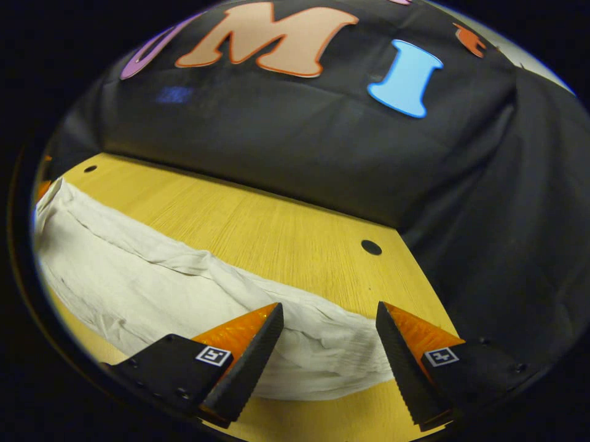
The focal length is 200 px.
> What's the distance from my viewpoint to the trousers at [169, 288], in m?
0.191 m, roughly.
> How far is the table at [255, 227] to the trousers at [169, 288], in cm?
They're about 22.1 cm apart.
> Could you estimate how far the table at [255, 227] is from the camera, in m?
Estimated at 0.384 m.
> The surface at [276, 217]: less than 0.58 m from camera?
Yes.
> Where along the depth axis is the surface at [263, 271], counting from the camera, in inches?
11.3 in from the camera.
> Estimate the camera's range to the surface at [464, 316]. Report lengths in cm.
Looks like 41.1 cm.
